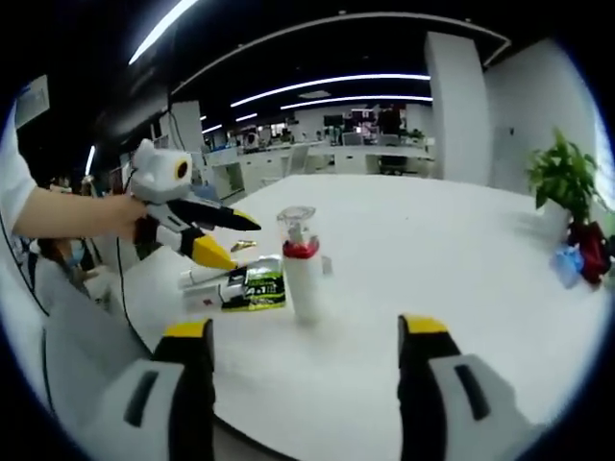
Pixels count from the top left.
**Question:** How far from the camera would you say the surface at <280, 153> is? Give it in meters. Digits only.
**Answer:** 2.770

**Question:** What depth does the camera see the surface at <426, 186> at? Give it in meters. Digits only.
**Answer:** 0.802

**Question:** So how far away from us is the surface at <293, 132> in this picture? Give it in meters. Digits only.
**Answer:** 5.129

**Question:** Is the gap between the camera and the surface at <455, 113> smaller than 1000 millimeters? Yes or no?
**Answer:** no

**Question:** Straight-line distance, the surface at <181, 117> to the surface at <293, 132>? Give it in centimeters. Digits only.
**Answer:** 303.9

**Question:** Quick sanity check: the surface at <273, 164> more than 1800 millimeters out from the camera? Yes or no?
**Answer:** yes

